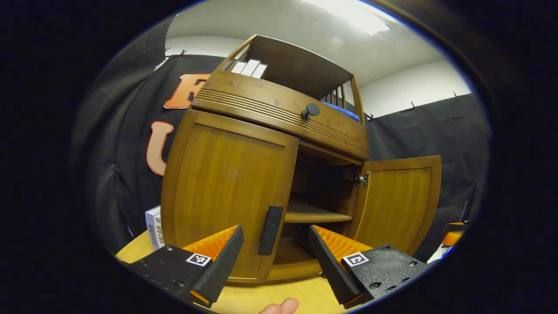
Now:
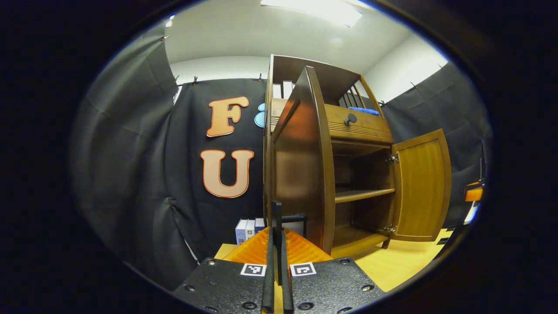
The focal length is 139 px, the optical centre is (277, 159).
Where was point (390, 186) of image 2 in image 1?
[348, 211]
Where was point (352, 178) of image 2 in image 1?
[306, 190]
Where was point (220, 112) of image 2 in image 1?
[186, 85]
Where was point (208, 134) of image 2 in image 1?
[165, 105]
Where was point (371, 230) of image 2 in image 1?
[313, 255]
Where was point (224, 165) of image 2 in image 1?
[168, 141]
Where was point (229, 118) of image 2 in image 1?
[191, 93]
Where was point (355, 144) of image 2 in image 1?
[307, 145]
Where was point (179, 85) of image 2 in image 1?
[167, 56]
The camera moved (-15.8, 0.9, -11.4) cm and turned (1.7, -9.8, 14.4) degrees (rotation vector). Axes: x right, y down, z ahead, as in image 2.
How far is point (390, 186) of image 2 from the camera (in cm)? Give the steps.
In image 1: (348, 211)
Lens distortion: too large to triangulate
Estimated depth ≈ 47.1 cm
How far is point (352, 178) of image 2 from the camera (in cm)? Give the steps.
In image 1: (306, 190)
Lens distortion: too large to triangulate
Estimated depth ≈ 80.2 cm
